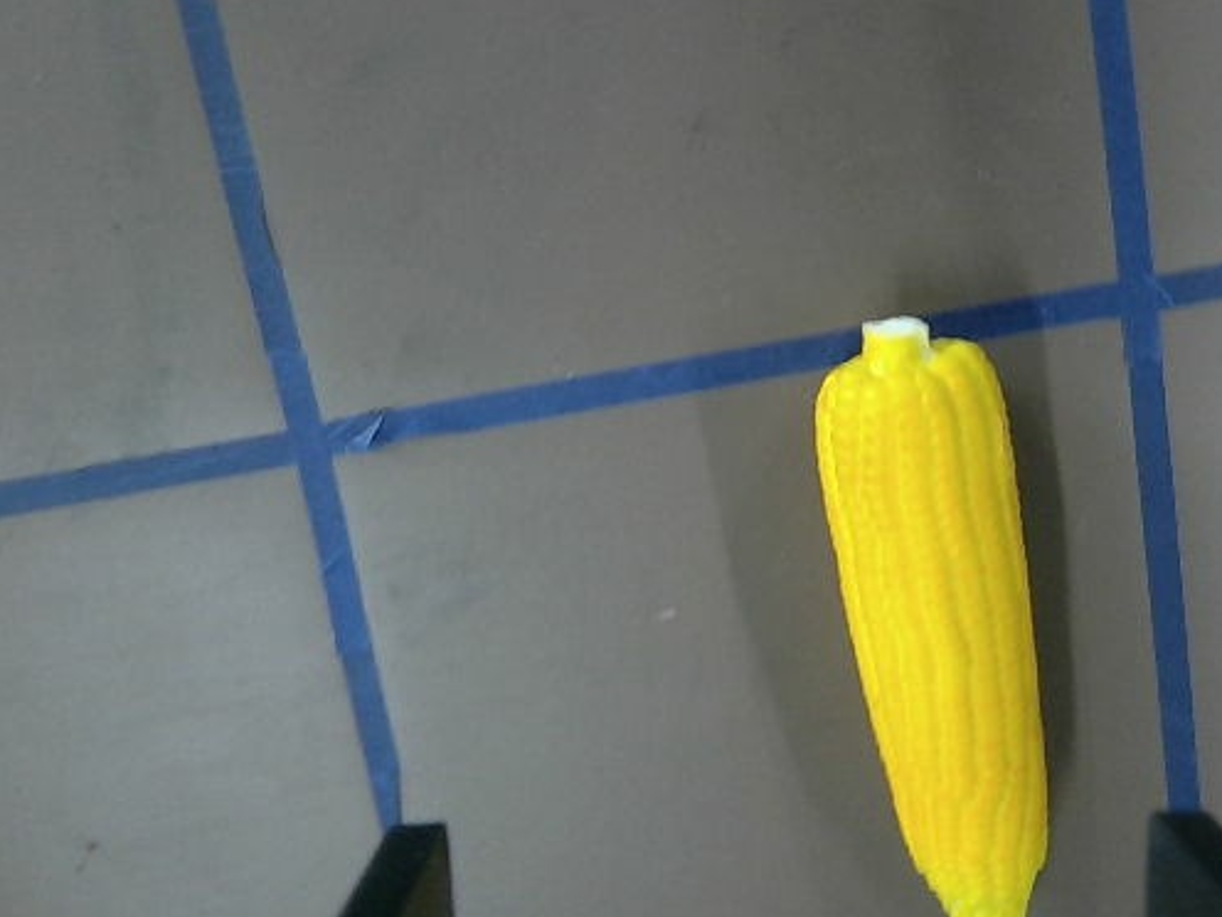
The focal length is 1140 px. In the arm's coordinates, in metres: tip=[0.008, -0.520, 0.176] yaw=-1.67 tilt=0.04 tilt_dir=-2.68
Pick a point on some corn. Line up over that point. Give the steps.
Corn: pixel (912, 425)
Going straight down, the gripper lands at: (739, 547)
Gap right in the picture ≈ 0.041 m
Gap up in the picture ≈ 0.041 m
Picture right, in the arm's axes = (cos(yaw), sin(yaw)) = (cos(-1.67), sin(-1.67)) = (-0.099, -0.995)
Picture up, in the arm's axes = (-sin(yaw), cos(yaw)) = (0.995, -0.099)
Move = gap right * picture right + gap up * picture up = 0.041 * (-0.099, -0.995) + 0.041 * (0.995, -0.099) = (0.037, -0.045) m
Target = tip + move = (0.008, -0.520) + (0.037, -0.045) = (0.045, -0.565) m
Length of the move = sqrt(0.037^2 + (-0.045)^2) = 0.058 m
Already lined up (within 0.02 m)? 0.058 >= 0.02, so no
